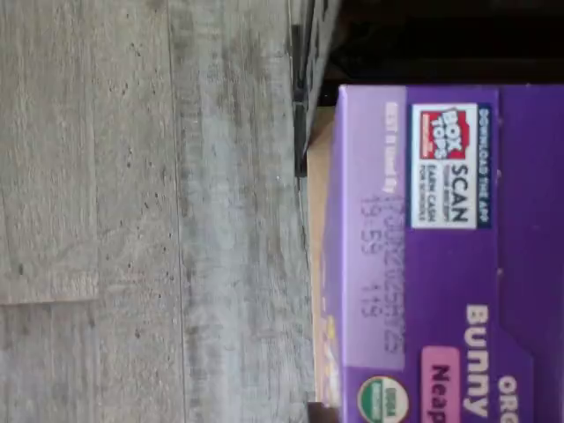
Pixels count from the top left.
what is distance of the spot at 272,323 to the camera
0.377 m
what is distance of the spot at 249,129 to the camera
0.383 m
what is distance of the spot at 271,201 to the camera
0.381 m
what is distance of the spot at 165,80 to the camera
0.382 m
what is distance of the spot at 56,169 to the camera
0.377 m
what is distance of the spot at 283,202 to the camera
0.381 m
